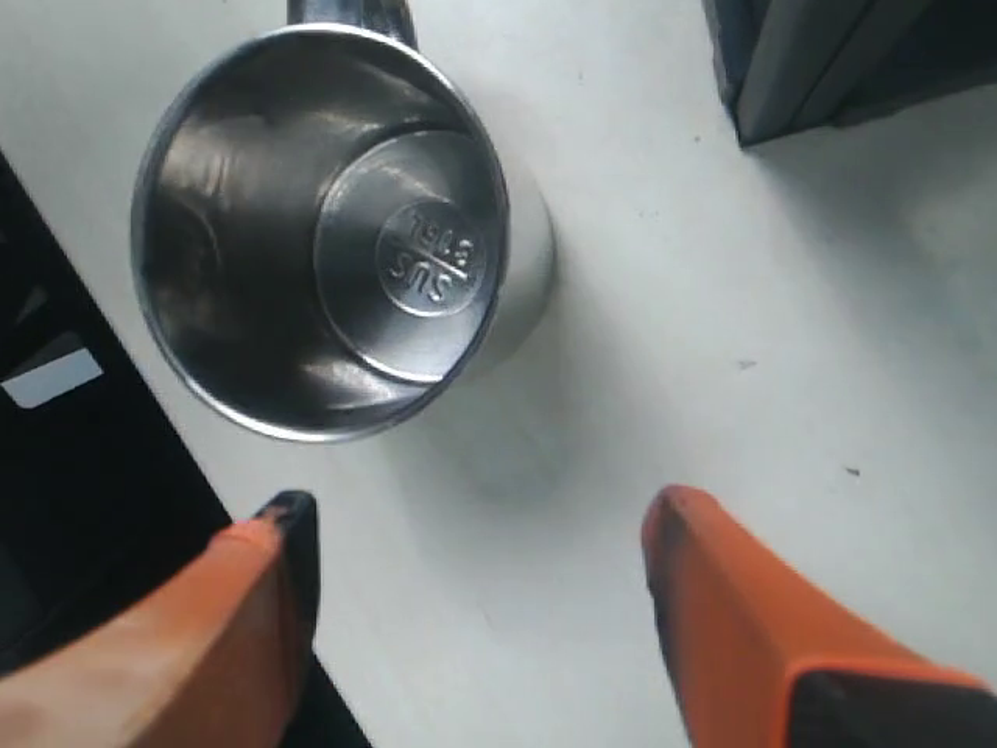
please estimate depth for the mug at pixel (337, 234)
About 21.4 cm
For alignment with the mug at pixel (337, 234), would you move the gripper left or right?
Left
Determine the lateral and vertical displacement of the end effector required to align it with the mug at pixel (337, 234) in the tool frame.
Left 4.2 cm and up 2.6 cm
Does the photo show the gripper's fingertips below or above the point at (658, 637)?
Above
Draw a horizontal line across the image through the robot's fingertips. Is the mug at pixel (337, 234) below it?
No
